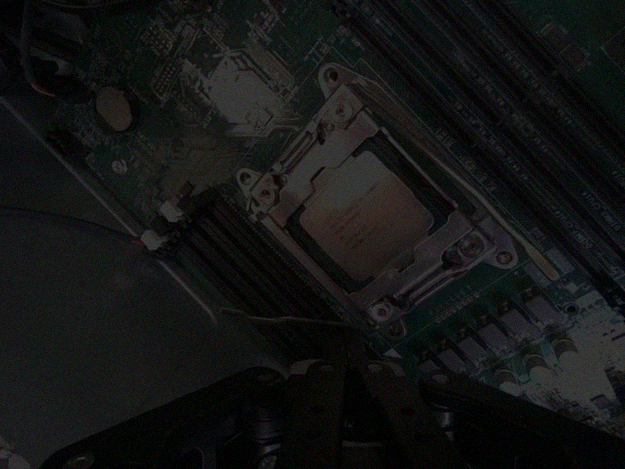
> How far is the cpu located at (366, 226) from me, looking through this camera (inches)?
~6.0 in
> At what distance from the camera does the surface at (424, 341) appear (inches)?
~6.7 in
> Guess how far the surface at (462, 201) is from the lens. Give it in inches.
~5.6 in
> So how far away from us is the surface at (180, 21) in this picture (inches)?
~6.1 in
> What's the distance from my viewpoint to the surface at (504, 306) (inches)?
~6.0 in
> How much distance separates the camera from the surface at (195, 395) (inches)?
~3.8 in
